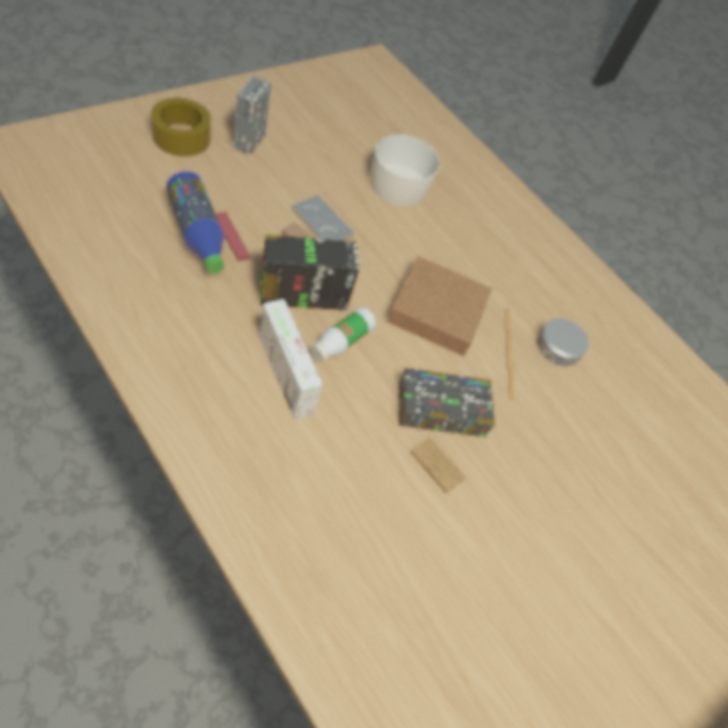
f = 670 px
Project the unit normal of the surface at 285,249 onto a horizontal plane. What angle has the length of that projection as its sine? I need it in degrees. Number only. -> 0
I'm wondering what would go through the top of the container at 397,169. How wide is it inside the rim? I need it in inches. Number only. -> 4.8
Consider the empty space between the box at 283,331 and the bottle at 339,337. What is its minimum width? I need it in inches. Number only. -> 1.3
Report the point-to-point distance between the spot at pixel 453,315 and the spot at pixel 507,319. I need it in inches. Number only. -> 5.0
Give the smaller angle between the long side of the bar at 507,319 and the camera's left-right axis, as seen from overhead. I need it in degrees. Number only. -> 85
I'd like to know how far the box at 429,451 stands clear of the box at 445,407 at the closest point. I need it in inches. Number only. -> 0.6
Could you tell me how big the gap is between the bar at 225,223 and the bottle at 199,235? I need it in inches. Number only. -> 0.5
